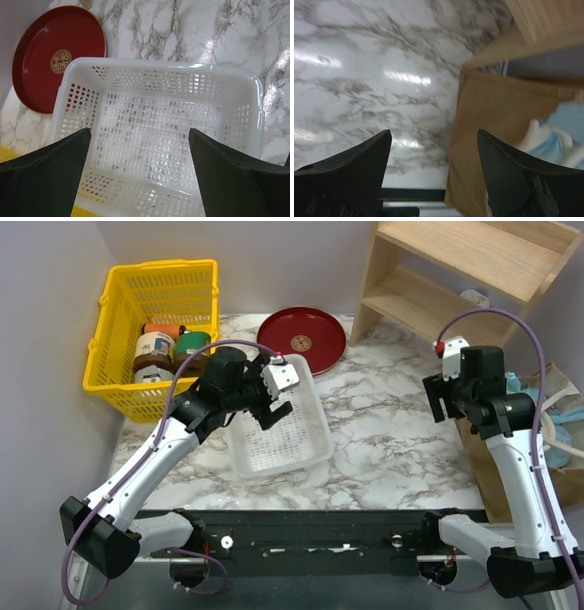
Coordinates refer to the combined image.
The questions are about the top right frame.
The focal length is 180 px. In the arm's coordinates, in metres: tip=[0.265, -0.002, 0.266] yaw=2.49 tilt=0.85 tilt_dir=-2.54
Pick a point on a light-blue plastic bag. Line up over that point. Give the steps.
Light-blue plastic bag: at (570, 121)
Going straight down, the gripper lands at: (398, 110)
Offset right in the image ≈ 0.160 m
Offset up in the image ≈ -0.001 m
Image right, in the arm's axes = (cos(yaw), sin(yaw)) = (cos(2.49), sin(2.49)) = (-0.795, 0.606)
Image up, in the arm's axes = (-sin(yaw), cos(yaw)) = (-0.606, -0.795)
Move = offset right × image right + offset up × image up = 0.160 × (-0.795, 0.606) + (-0.001) × (-0.606, -0.795) = (-0.127, 0.098) m
Goal = tip + move = (0.265, -0.002) + (-0.127, 0.098) = (0.138, 0.096) m
Distance to move = √((-0.127)² + 0.098²) = 0.160 m
Already lined up (within 0.02 m)? 0.160 ≥ 0.02, so no
